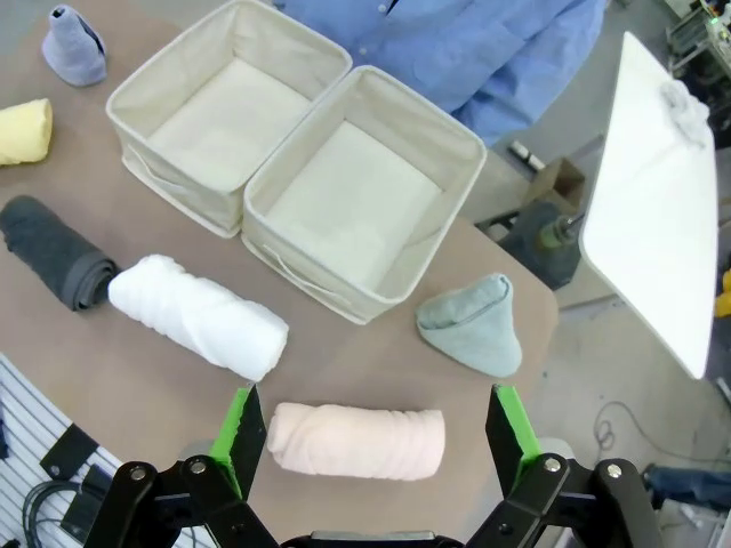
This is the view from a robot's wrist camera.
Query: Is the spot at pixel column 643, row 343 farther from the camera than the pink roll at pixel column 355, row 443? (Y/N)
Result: Y
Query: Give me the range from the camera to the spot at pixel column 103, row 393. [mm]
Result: Roughly 456 millimetres
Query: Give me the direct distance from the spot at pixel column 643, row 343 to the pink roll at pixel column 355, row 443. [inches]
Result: Roughly 87.5 inches
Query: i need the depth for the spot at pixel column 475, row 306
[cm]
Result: Roughly 46.6 centimetres
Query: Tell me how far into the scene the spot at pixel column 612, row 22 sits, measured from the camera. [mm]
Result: Roughly 2869 millimetres
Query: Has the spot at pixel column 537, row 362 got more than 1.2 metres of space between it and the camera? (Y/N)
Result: N
